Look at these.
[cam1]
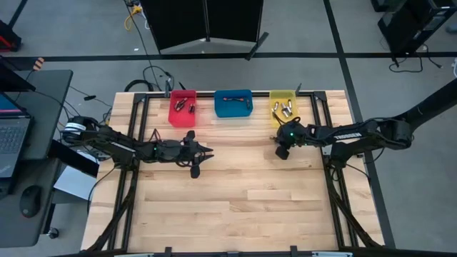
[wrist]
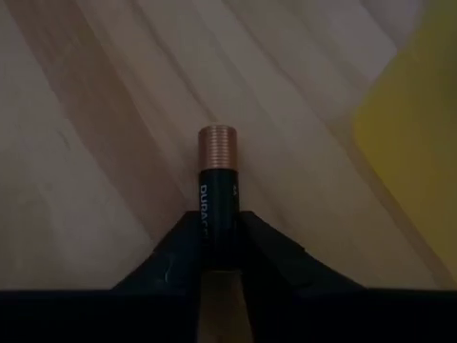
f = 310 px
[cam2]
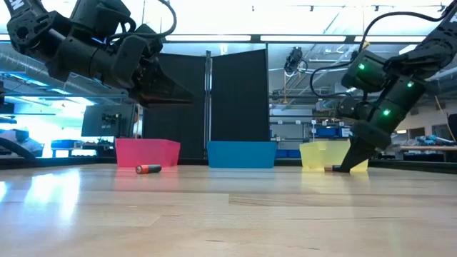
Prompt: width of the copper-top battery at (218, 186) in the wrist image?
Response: The copper-top battery at (218, 186) in the wrist image is roughly 1.2 centimetres across.

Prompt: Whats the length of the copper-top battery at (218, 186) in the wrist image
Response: The maximum extent of the copper-top battery at (218, 186) in the wrist image is roughly 4.5 centimetres.

